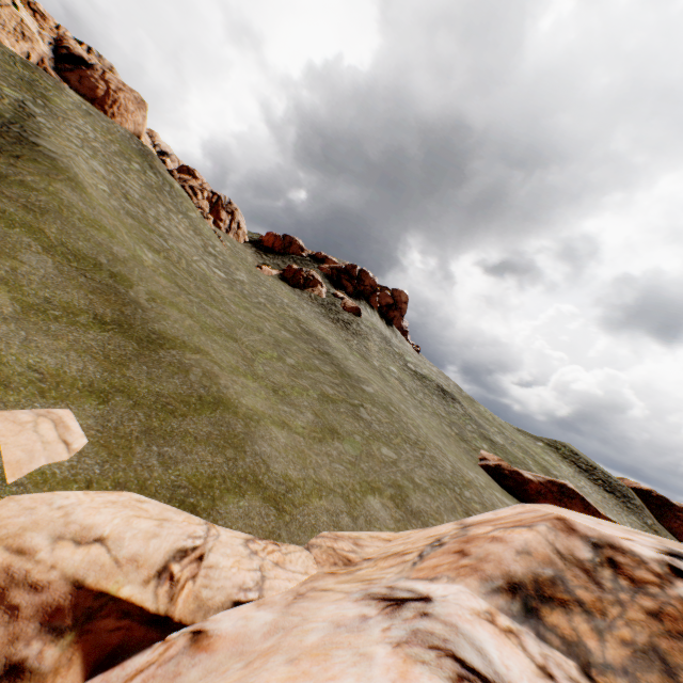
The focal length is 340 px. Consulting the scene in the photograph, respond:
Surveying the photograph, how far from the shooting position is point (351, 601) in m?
5.38

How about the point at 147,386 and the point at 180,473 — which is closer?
the point at 180,473

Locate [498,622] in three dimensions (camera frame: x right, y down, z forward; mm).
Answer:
(2017, 3603, 4375)

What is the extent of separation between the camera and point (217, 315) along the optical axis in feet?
61.2

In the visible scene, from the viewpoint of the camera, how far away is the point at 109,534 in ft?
19.3

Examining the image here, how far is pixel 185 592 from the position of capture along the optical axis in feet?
18.5

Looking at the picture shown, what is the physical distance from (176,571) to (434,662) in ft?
15.3

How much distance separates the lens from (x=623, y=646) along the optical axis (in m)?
4.24

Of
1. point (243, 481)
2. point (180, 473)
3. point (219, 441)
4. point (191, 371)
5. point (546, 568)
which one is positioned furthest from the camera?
point (191, 371)

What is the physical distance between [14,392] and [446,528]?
10.4 metres

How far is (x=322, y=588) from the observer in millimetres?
6406

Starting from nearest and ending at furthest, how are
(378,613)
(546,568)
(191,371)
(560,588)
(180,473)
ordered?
(378,613) < (560,588) < (546,568) < (180,473) < (191,371)

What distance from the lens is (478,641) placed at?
3.75m

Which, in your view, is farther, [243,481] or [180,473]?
[243,481]

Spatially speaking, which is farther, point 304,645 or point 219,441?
point 219,441

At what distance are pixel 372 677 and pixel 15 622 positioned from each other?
4773 millimetres

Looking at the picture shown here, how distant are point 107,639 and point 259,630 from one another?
2.12 m

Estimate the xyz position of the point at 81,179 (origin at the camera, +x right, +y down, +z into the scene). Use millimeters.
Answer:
(-13174, -8196, 17312)

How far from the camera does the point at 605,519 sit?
27.5 m

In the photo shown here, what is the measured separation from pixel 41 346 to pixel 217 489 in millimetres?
5835

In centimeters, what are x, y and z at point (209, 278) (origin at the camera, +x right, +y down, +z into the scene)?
(-927, -447, 2403)

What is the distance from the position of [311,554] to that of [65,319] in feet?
31.8

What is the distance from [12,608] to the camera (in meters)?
4.50
